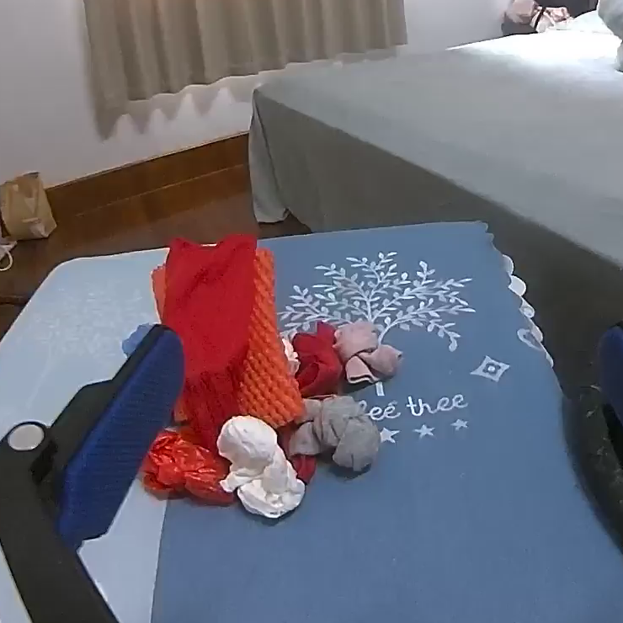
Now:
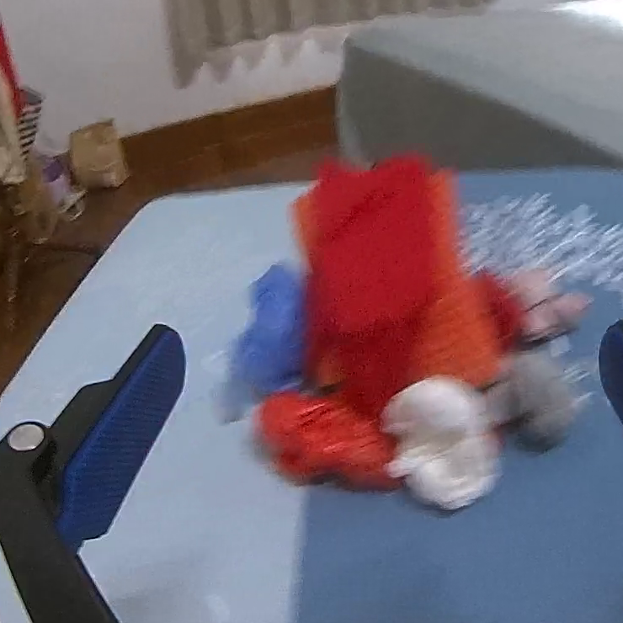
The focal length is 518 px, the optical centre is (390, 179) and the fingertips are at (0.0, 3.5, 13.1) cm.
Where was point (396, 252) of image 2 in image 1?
[223, 315]
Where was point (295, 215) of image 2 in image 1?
[154, 283]
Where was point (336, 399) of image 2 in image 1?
[183, 432]
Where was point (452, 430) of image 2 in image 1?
[260, 457]
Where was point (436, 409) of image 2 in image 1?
[247, 440]
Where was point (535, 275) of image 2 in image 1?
[358, 329]
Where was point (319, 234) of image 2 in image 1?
[170, 299]
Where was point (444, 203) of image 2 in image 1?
[266, 273]
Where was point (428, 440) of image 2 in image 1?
[245, 465]
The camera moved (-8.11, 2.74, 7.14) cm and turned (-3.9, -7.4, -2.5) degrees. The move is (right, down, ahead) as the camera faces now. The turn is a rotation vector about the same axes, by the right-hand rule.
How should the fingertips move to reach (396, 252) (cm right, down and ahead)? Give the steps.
Match in image 1: (223, 315)
Lens distortion: too large to triangulate
Depth by eye: about 29.7 cm
Right of the camera = (x - centre x) * depth / focal length = (396 - 390) * 29.7 / 518 = 0.3 cm
Down from the camera = (y - centre y) * depth / focal length = (252 - 179) * 29.7 / 518 = 4.2 cm
Offset = (right, down, depth) - fingertips = (0.3, 4.2, 29.7) - (0.0, 3.5, 13.1) = (0.3, 0.7, 16.6) cm
Between the fingers? no
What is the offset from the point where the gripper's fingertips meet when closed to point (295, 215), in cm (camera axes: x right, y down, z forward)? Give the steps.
Match in image 1: (154, 283)
Lens distortion: too large to triangulate
Depth by eye: about 33.6 cm
Right of the camera: about -6.3 cm
Down from the camera: about 2.4 cm
Offset = (right, down, depth) - fingertips = (-6.3, 2.4, 33.6) - (0.0, 3.5, 13.1) = (-6.3, -1.1, 20.5) cm
Between the fingers? no
